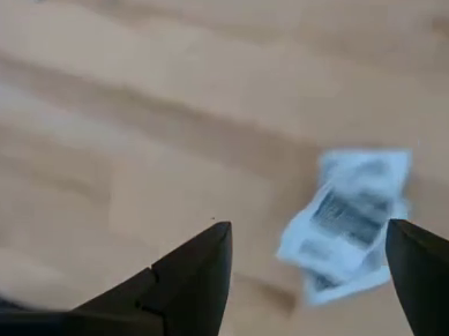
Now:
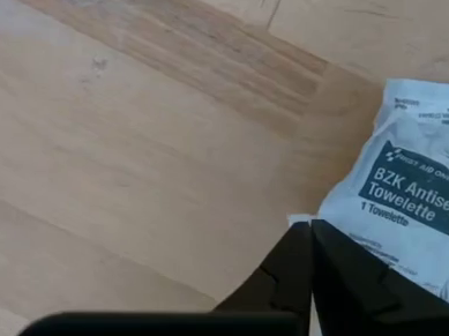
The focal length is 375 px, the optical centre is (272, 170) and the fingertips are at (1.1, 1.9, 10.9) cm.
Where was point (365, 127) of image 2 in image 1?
[313, 171]
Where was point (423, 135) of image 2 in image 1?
[348, 184]
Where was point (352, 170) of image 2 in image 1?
[309, 204]
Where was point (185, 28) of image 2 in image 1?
[212, 130]
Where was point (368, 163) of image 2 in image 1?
[319, 201]
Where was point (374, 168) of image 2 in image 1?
[322, 203]
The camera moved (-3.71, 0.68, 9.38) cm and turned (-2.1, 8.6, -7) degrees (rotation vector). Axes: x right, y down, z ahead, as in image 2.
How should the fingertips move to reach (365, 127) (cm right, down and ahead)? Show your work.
In image 1: (313, 171)
Lens distortion: small
With the camera's turn undone = (313, 171) rotated by (2.1, -8.6, 7) degrees = (257, 159)
Disparity in x = 257 - 365 = -108 px
Pixels from centre = 257 - 272 = -15 px
Depth = (focal length · move right - pixels from centre · move ahead) / disparity = (375 · (-3.71) - (-15) · 9.38) / (-108) = (-1391.25 - (-140.7)) / (-108) = -1250.55 / (-108) = 11.6 cm
Right of the camera = (x - centre x) · depth / focal length = (365 - 272) · 11.6 / 375 = 2.9 cm
Down from the camera = (y - centre y) · depth / focal length = (127 - 170) · 11.6 / 375 = -1.3 cm
Offset = (right, down, depth) - fingertips = (2.9, -1.3, 11.6) - (1.1, 1.9, 10.9) = (1.8, -3.2, 0.7) cm
Between the fingers? no
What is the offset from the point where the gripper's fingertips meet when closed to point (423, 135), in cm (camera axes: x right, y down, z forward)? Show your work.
In image 1: (348, 184)
Lens distortion: small
With the camera's turn undone = (348, 184) rotated by (2.1, -8.6, 7) degrees = (289, 176)
Disparity in x = 289 - 423 = -134 px
Pixels from centre = 289 - 272 = 17 px
Depth = (focal length · move right - pixels from centre · move ahead) / disparity = (375 · (-3.71) - 17 · 9.38) / (-134) = (-1391.25 - 159.46) / (-134) = -1550.71 / (-134) = 11.6 cm
Right of the camera = (x - centre x) · depth / focal length = (423 - 272) · 11.6 / 375 = 4.7 cm
Down from the camera = (y - centre y) · depth / focal length = (135 - 170) · 11.6 / 375 = -1.1 cm
Offset = (right, down, depth) - fingertips = (4.7, -1.1, 11.6) - (1.1, 1.9, 10.9) = (3.6, -3.0, 0.7) cm
Between the fingers? no
